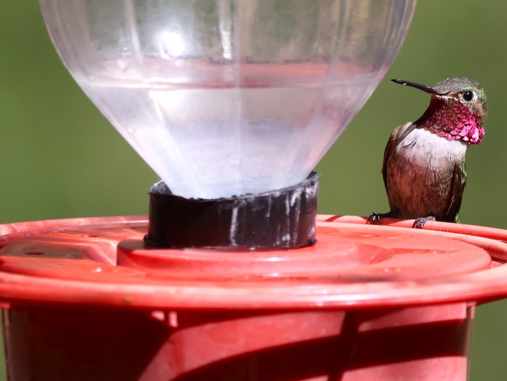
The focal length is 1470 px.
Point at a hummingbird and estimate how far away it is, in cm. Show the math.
Pixel: (433, 153)
Endpoints: (407, 217), (465, 78)
Size in the image = √((465 - 407)² + (217 - 78)²) = 151 px
Actual size ≈ 5.3 cm
Distance from the camera = focal length · actual size / size in the image = 1470 · 5.3 / 151 = 51.6 cm
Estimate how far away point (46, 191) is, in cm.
49.6
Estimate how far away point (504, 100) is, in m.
0.549
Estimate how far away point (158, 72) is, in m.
0.307
